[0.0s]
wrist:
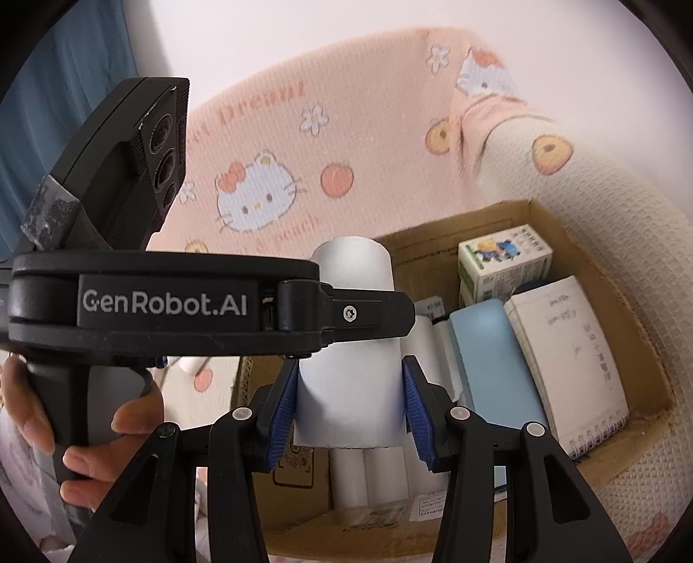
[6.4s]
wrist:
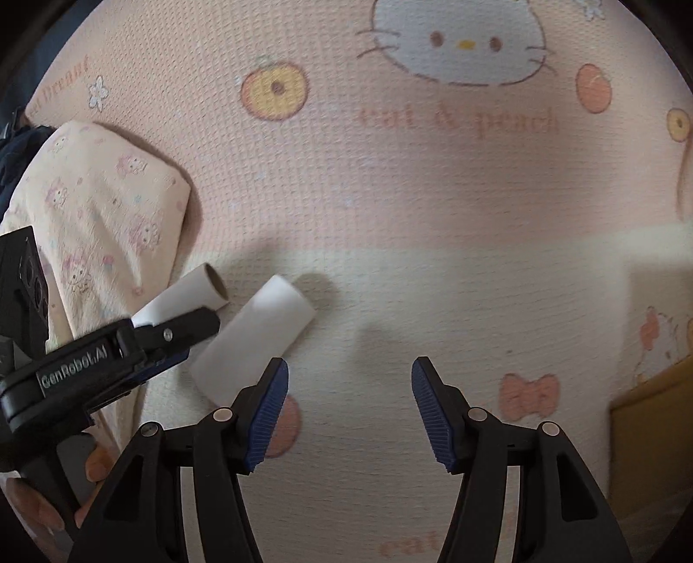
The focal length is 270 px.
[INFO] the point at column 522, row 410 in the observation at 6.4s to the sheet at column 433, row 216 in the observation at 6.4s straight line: 19.3 cm
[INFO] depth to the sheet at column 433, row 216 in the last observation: 24.7 cm
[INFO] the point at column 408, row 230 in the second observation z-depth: 24.9 cm
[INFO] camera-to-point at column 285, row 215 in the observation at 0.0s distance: 50.1 cm
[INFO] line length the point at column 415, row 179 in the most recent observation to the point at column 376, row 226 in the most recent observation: 6.3 cm
